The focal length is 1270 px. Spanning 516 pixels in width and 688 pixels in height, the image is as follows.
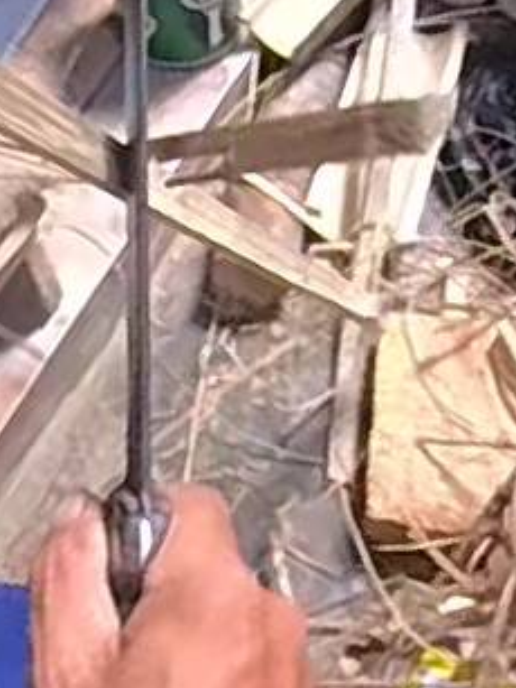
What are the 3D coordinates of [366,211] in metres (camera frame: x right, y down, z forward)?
(0.079, -0.096, 0.914)

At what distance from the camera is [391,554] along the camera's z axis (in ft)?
2.644

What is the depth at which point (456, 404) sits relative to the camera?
0.857 meters

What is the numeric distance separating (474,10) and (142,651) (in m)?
0.784

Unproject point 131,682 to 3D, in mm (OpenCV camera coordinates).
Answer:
(-33, 89, 350)

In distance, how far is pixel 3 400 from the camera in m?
0.856

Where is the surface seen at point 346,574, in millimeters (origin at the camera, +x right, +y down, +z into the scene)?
(58, 148, 835)

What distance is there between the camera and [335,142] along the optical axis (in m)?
0.351

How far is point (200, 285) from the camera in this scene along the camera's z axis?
0.953m

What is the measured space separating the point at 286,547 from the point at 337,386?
0.121 meters

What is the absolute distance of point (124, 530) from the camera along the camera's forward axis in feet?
1.258

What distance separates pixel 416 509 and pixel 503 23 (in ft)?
1.521

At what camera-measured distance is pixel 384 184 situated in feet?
2.999

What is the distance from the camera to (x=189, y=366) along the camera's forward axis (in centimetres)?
91.4

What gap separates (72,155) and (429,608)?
1.651 feet

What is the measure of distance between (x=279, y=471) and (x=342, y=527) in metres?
0.063

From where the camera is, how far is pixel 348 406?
0.886 m
